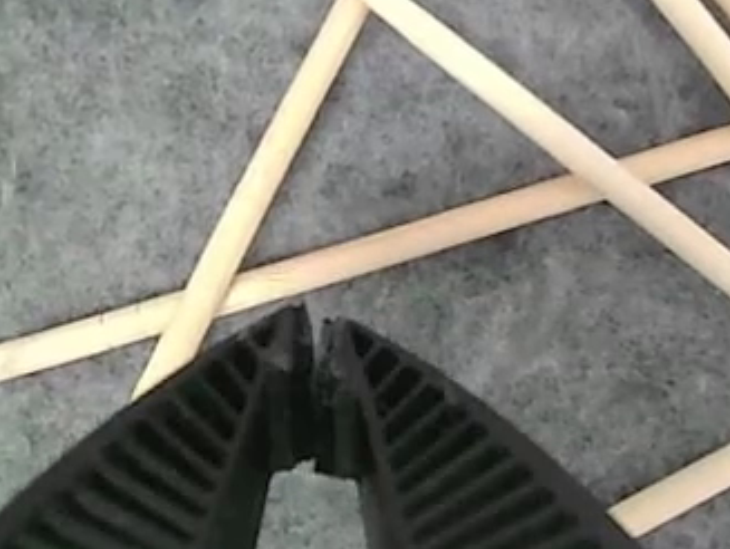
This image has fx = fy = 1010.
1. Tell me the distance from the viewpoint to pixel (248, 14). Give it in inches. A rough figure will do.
6 in
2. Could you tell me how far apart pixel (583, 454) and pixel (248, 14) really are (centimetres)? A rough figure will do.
9 cm
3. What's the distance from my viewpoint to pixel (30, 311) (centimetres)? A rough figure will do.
16 cm
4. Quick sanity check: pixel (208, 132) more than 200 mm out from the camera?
no
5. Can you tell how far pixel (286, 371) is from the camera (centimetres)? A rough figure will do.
12 cm
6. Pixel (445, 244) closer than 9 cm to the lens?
no
